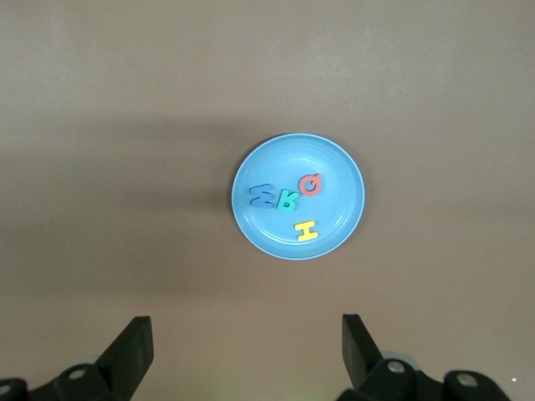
**What forward advance puts the fingertips level with the blue plate at (298, 188) (cm)? Number only.**
33.8

**wrist cam says up or down from the gripper's centerline for the blue plate at (298, 188)?**
up

**Sideways adjustment for the blue plate at (298, 188) (cm)?**
5.8 to the right

